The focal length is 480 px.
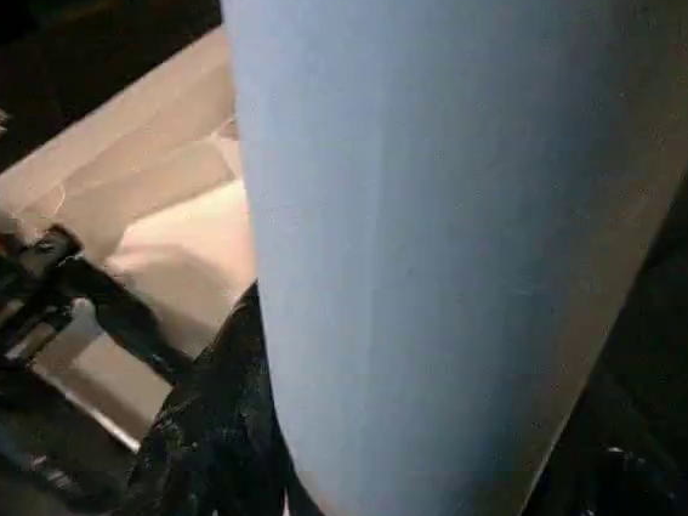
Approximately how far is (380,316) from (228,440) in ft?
0.10

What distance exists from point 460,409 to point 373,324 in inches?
0.62

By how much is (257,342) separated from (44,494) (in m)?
0.18

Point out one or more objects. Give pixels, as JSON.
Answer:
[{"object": "leg", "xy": [454, 209]}]

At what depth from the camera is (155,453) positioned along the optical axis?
0.202 feet

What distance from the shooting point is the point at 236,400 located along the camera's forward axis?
68 millimetres

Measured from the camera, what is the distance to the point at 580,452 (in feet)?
0.22

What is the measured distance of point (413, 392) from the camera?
0.184ft

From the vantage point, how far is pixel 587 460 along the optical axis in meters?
0.07

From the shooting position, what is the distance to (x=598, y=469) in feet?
0.21

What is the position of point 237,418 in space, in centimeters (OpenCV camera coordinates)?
(-1.5, 2.2, 6.6)

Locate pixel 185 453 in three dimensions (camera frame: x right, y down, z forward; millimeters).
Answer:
(-20, 25, 61)

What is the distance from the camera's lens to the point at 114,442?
20.8 centimetres

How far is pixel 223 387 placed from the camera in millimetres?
69
